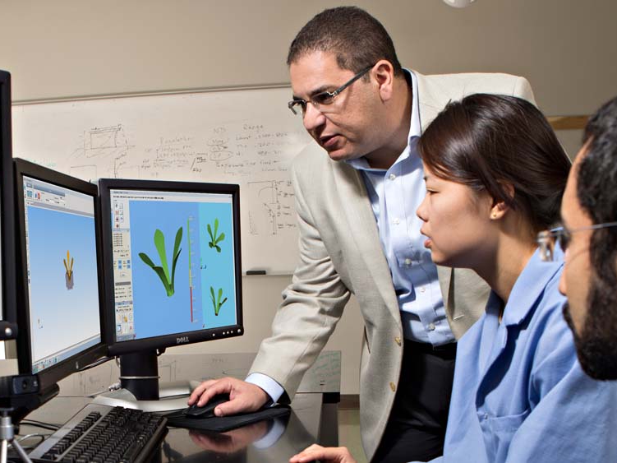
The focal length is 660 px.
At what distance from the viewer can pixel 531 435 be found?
0.85 meters

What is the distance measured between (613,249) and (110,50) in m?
3.94

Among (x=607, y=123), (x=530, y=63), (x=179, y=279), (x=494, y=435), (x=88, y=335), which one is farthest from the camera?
(x=530, y=63)

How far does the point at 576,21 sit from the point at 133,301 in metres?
3.20

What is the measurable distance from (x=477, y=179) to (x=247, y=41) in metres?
3.07

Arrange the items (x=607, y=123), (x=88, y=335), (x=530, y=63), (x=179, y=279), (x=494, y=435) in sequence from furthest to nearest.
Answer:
(x=530, y=63)
(x=179, y=279)
(x=88, y=335)
(x=494, y=435)
(x=607, y=123)

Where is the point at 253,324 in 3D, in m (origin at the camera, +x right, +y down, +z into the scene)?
(-0.33, 0.56, 3.96)

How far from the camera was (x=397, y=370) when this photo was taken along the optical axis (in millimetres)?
1493

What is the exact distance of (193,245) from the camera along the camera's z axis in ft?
5.02

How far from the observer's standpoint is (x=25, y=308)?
38.1 inches

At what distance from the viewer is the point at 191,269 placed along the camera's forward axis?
1.52 meters

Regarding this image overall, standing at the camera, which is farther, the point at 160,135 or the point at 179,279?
the point at 160,135

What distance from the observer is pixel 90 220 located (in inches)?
51.4

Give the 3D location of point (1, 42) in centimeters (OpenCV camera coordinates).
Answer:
(-195, -120, 417)

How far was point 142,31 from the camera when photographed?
4.03m

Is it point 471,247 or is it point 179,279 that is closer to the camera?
point 471,247

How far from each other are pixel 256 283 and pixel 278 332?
243cm

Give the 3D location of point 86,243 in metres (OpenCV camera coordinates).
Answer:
(-0.43, 0.02, 1.28)

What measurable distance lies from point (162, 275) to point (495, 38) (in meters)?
2.88

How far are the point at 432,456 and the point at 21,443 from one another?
88 centimetres

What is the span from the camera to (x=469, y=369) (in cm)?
116

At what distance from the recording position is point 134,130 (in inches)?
158
